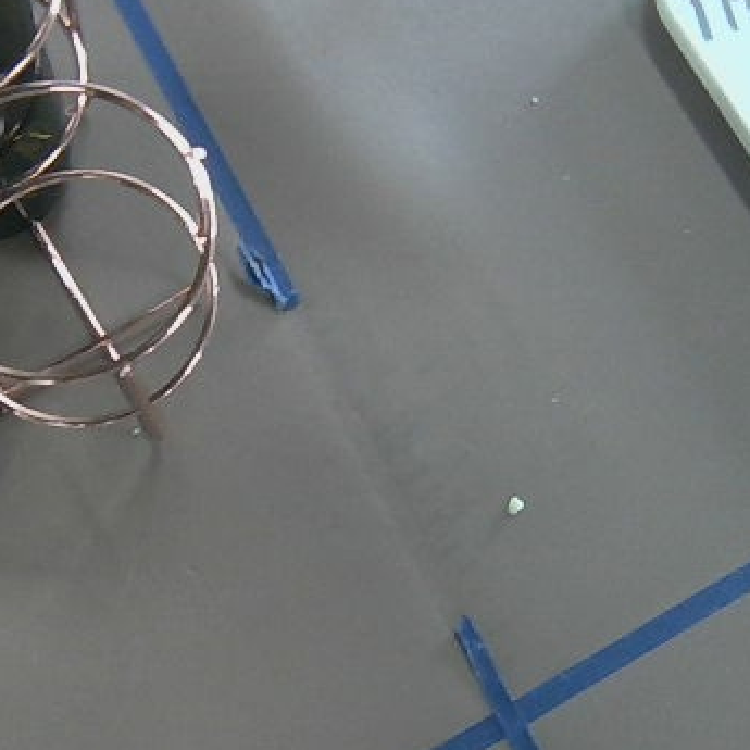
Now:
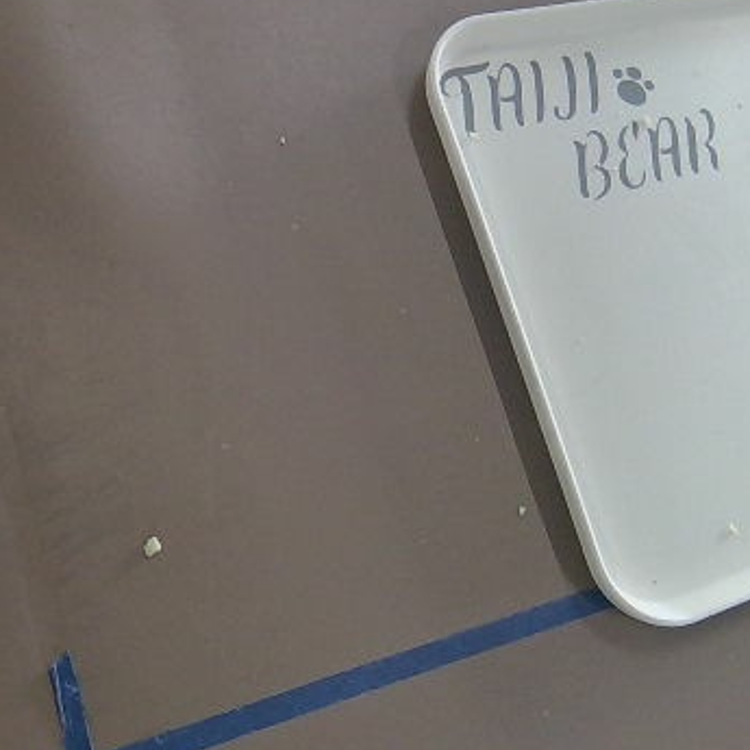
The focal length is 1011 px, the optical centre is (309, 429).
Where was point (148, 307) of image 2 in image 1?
[455, 291]
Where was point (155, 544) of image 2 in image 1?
[517, 503]
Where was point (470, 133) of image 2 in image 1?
[709, 41]
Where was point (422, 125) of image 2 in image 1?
[661, 45]
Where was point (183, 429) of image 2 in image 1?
[514, 394]
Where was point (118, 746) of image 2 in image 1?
[531, 688]
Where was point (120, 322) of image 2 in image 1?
[434, 311]
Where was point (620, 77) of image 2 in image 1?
out of view
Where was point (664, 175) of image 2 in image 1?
out of view
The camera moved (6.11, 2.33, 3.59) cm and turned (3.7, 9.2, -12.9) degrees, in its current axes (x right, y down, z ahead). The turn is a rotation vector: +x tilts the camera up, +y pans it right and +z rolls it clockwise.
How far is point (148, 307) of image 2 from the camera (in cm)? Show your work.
Same point in image 1: (455, 291)
Lens distortion: small
Corrected for the turn = (455, 291) rotated by (-3.7, -9.2, 12.9) degrees = (312, 375)
Parallax in x = 312 - 148 = 164 px
Pixels from centre = 312 - 309 = 3 px
Depth = (focal length * move right - pixels from centre * move ahead) / parallax = (1011 * 6.11 - 3 * 3.59) / 164 = (6177.21 - 10.77) / 164 = 6166.44 / 164 = 37.6 cm
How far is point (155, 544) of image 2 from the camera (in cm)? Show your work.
Same point in image 1: (517, 503)
Lens distortion: small
Corrected for the turn = (517, 503) rotated by (-3.7, -9.2, 12.9) degrees = (325, 593)
Parallax in x = 325 - 155 = 170 px
Pixels from centre = 325 - 309 = 16 px
Depth = (focal length * move right - pixels from centre * move ahead) / parallax = (1011 * 6.11 - 16 * 3.59) / 170 = (6177.21 - 57.44) / 170 = 6119.77 / 170 = 36.0 cm
